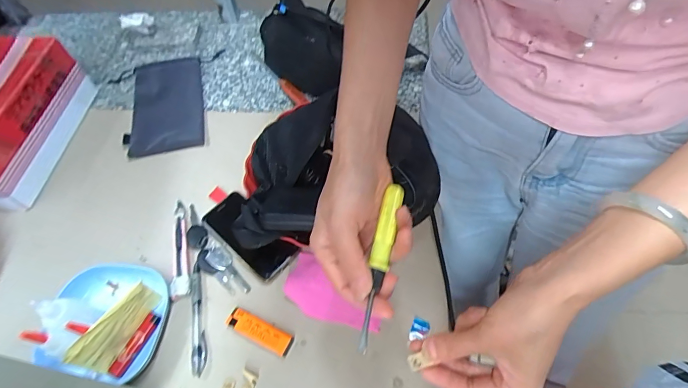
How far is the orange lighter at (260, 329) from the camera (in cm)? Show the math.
Edge pixels: (229, 315), (290, 347)
Physical size across the view ≈ 8.1 cm
Apparent size = √((290 − 229)² + (347 − 315)²) = 69 px
Focal length ≈ 400 px
Depth = focal length × physical size ÷ apparent size = 400 × 8.1 ÷ 69 = 47.0 cm
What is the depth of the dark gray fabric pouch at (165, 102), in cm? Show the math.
Edge pixels: (165, 60), (165, 152)
Physical size across the view ≈ 15.3 cm
Apparent size = 152 − 60 = 92 px
Depth = focal length × physical size ÷ apparent size = 400 × 15.3 ÷ 92 = 66.5 cm
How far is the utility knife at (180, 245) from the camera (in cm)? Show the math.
Edge pixels: (179, 200), (179, 300)
Physical size across the view ≈ 13.2 cm
Apparent size = 300 − 200 = 100 px
Depth = focal length × physical size ÷ apparent size = 400 × 13.2 ÷ 100 = 52.8 cm
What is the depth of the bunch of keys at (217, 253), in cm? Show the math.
Edge pixels: (189, 210), (250, 290)
Physical size across the view ≈ 13.3 cm
Apparent size = √((250 − 189)² + (290 − 210)²) = 101 px
Depth = focal length × physical size ÷ apparent size = 400 × 13.3 ÷ 101 = 52.7 cm
